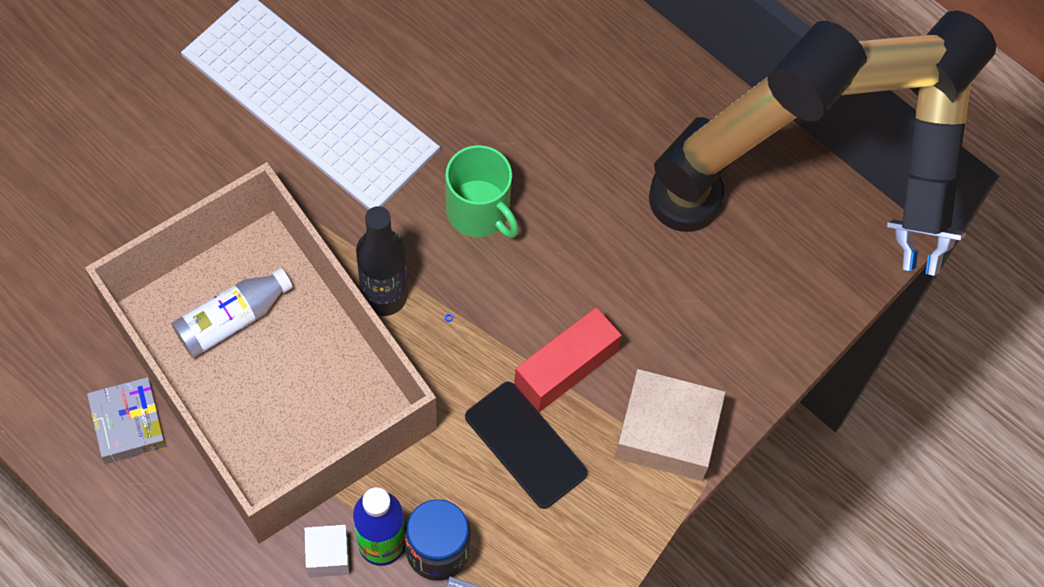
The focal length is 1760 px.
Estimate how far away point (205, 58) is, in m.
2.39
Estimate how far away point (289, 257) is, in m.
2.29
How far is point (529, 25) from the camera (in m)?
2.45
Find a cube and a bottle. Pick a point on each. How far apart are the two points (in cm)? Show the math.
Cube: pixel (326, 551), depth ≈ 209.7 cm
Bottle: pixel (229, 311), depth ≈ 220.7 cm
Gap across the image ≈ 31.4 cm
Depth gap = 220.7 - 209.7 = 11.0 cm
Straight-line distance = sqrt(gap across the image^2 + depth gap^2) = sqrt(31.4^2 + 11.0^2) = 33.3 cm
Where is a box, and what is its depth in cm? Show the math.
Location: (126, 421)
Opposite edges: (117, 385), (135, 456)
Size in the image = sqrt((135 - 117)^2 + (456 - 385)^2) = 73 px
True size ≈ 9.3 cm
Distance from the camera = focal length * true size / size in the image = 1760 * 9.3 / 73 = 224.2 cm
